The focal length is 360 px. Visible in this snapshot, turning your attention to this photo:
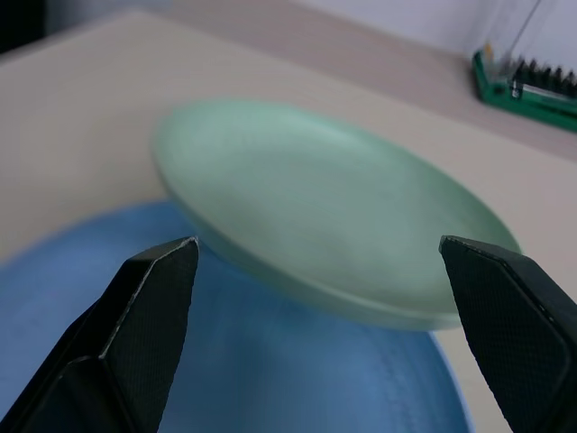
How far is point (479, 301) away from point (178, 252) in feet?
0.238

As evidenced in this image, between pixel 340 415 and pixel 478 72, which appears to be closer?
pixel 340 415

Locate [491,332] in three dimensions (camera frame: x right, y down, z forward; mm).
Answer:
(44, 25, 77)

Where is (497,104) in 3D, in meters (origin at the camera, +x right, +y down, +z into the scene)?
(0.244, -0.134, 0.411)

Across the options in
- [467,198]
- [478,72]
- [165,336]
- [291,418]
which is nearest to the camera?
[165,336]

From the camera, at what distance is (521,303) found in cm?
6.7

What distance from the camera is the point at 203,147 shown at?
0.636 ft

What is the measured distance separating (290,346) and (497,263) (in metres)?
0.091

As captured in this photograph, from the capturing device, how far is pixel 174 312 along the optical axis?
0.272 feet

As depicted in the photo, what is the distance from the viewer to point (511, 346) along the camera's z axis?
7.0cm

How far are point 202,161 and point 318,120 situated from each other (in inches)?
3.66

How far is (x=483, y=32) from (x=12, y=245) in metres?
0.567

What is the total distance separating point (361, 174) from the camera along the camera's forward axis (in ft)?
0.749

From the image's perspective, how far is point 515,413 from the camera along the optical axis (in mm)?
69

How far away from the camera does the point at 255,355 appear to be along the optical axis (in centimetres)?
13.8

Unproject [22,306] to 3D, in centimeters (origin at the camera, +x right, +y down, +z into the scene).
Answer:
(-9.7, 3.2, 12.7)

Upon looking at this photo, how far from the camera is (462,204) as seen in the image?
21.4 cm

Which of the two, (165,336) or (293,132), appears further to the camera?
(293,132)

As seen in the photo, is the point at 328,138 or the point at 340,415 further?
the point at 328,138

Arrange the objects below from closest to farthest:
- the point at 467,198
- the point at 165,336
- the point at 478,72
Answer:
the point at 165,336 → the point at 467,198 → the point at 478,72

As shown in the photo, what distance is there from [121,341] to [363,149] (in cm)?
20.9

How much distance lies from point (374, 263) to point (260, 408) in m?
0.085

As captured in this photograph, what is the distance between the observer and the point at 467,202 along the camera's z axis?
21.5 centimetres
